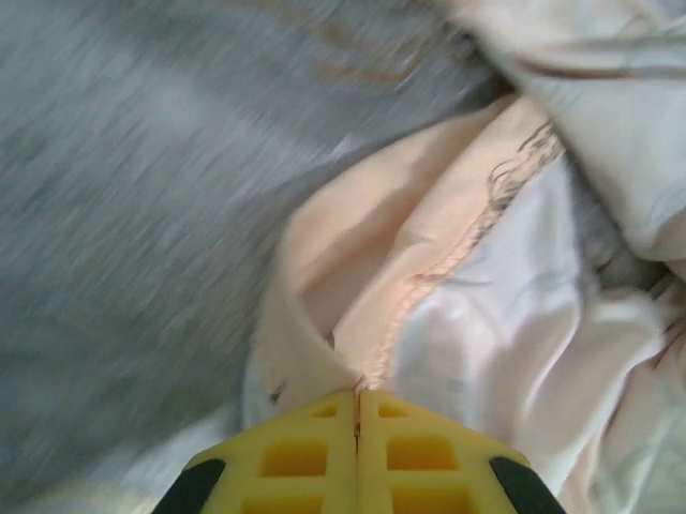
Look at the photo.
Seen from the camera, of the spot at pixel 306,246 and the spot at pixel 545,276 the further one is the spot at pixel 545,276.
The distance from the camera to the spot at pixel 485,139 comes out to 114 mm.
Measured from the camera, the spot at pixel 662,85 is 122 mm away.
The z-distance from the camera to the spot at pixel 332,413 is 80 mm.
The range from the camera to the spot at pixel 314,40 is 99 mm.
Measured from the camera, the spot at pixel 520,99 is 120 mm away.
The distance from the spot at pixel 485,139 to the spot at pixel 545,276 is 49 mm.
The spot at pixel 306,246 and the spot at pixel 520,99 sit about 76 mm from each other.
